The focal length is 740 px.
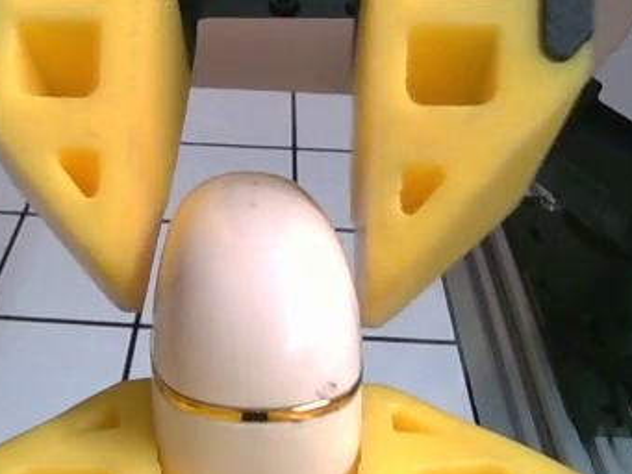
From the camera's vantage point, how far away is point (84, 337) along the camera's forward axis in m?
0.444

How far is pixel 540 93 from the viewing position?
0.086 meters

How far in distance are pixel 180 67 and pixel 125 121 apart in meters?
0.046

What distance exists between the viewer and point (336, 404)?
71mm

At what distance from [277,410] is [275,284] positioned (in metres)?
0.011

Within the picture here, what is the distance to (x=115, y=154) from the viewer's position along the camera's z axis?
0.278 ft

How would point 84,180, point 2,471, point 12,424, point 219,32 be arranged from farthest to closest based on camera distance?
point 219,32 → point 12,424 → point 84,180 → point 2,471

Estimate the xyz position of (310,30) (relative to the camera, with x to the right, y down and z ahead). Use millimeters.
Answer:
(-6, -203, 708)

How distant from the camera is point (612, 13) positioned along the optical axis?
2.323 ft

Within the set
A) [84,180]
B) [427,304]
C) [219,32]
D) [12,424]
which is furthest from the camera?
[219,32]

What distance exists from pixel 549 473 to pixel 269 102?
0.612 m

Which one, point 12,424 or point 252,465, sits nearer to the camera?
point 252,465

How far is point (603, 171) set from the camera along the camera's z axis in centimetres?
40.6

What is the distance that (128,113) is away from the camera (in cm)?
8.5

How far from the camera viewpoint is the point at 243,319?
0.068 m

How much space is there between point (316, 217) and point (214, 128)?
1.843ft

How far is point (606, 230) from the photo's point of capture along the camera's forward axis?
16.37 inches

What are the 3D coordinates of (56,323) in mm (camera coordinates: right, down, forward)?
(-162, 54, 450)

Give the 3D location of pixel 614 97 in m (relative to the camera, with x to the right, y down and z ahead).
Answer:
(0.156, -0.074, 0.398)

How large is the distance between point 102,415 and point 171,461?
0.039 feet

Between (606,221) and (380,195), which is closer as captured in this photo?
(380,195)

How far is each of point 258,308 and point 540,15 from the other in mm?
49

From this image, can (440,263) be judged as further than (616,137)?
No
